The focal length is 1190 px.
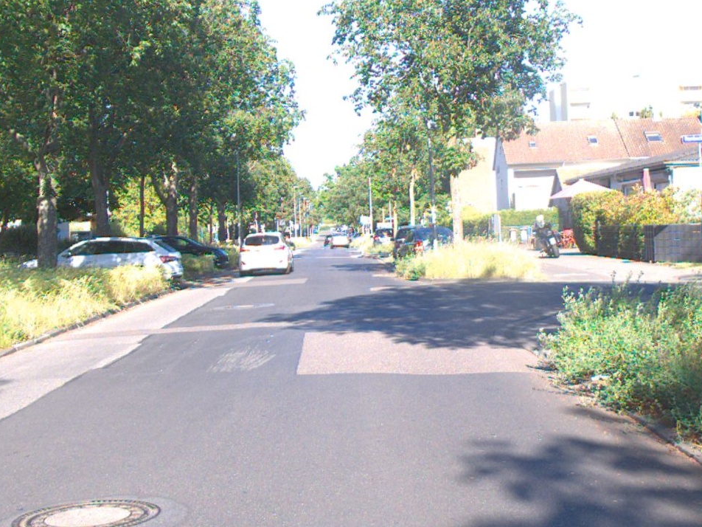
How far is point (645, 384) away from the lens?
9.63m

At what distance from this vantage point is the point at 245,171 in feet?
246

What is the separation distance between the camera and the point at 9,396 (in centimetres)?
1194

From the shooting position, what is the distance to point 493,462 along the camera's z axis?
7907 millimetres

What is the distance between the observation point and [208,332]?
18.5 metres

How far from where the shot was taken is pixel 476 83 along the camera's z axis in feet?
112

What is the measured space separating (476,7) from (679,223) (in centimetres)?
824

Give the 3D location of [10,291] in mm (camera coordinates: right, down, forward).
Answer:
(-6262, 500, 21966)

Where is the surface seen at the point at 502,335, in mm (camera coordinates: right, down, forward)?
(2144, 963, 16873)

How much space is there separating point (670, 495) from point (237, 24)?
34.7 meters

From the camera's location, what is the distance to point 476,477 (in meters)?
7.33

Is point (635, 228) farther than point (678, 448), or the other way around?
point (635, 228)

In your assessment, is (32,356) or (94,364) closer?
(94,364)

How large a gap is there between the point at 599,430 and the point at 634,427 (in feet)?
1.17

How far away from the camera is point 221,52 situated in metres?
40.0

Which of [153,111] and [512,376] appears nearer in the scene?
[512,376]

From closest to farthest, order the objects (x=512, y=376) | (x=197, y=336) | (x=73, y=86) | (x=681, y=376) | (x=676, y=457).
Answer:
(x=676, y=457)
(x=681, y=376)
(x=512, y=376)
(x=197, y=336)
(x=73, y=86)

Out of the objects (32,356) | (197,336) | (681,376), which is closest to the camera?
(681,376)

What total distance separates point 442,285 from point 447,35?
758cm

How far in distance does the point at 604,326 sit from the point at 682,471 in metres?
4.78

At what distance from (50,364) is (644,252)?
979 inches

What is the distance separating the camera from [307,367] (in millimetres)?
13117

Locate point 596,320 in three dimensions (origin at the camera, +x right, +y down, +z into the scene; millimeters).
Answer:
(2564, 569, 12457)
